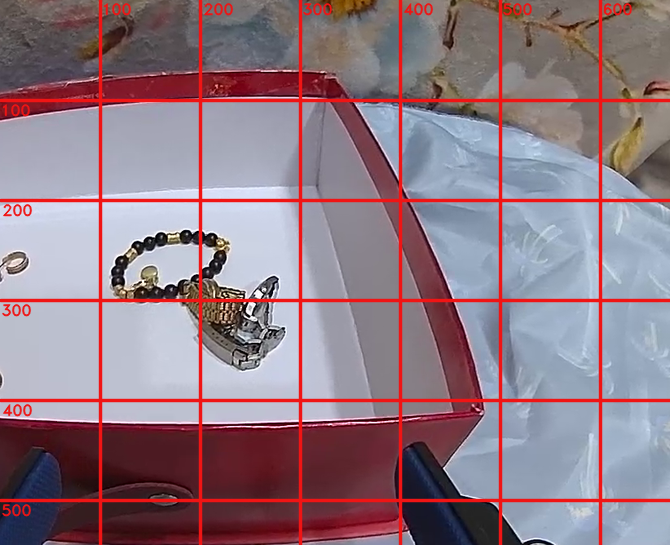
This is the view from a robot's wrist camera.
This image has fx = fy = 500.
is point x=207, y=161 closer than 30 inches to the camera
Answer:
Yep.
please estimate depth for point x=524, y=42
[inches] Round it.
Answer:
16
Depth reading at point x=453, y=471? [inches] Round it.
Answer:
9
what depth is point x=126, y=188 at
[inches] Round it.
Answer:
13
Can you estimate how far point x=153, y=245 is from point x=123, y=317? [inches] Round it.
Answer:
2
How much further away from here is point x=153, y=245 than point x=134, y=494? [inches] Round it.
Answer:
6
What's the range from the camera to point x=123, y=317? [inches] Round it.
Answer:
10
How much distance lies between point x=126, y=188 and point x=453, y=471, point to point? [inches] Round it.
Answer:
11
